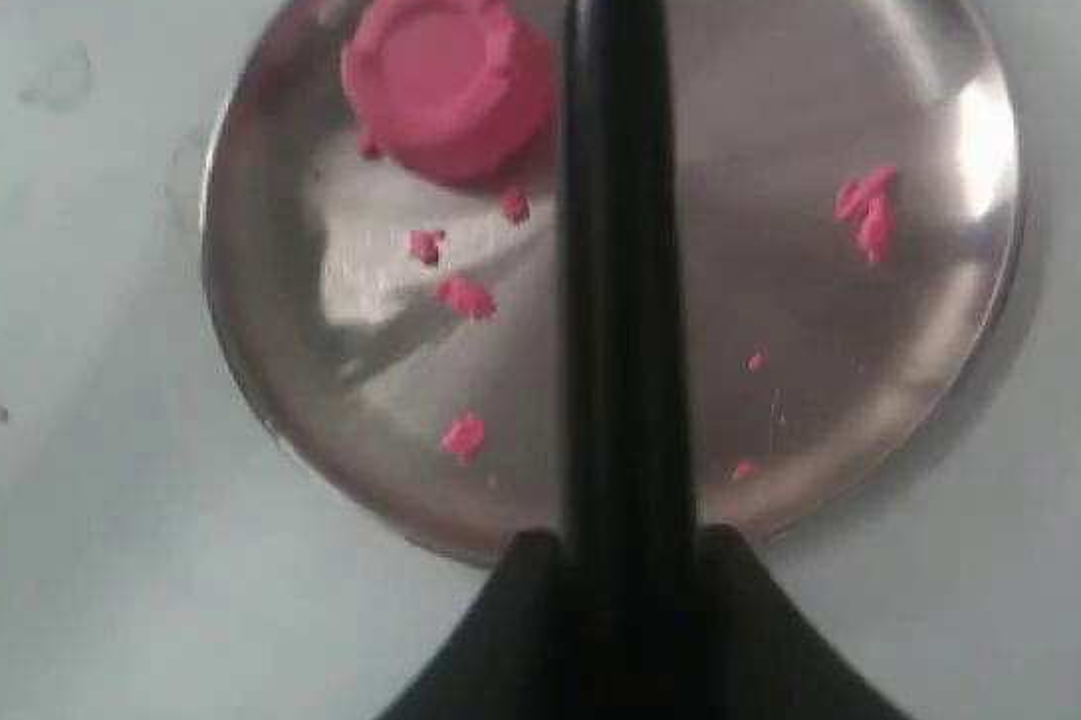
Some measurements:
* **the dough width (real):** 7.3 cm
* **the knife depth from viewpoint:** 10.7 cm
